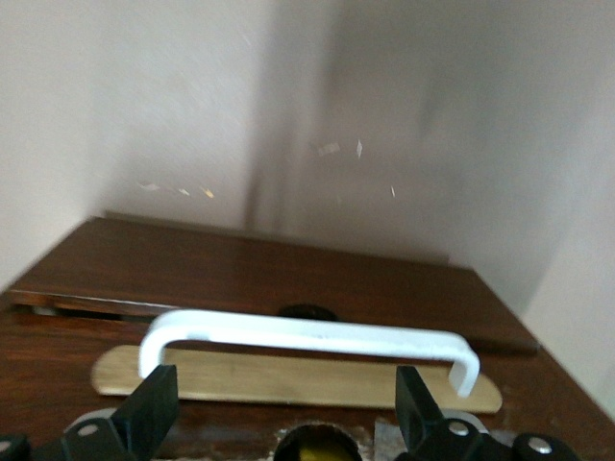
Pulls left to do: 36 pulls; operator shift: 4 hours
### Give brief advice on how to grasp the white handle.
Grip the middle of the bar

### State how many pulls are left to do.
There are 36 pulls left to do.

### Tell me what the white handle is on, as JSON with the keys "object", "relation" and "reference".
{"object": "white handle", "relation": "on", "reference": "light wooden strip"}

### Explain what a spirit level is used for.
A spirit level is used to check whether a surface is perfectly horizontal or vertical.

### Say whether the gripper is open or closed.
Open

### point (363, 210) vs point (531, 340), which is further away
point (363, 210)

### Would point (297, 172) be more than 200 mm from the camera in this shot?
Yes.

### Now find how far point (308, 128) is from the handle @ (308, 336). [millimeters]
169

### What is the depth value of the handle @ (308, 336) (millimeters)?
169

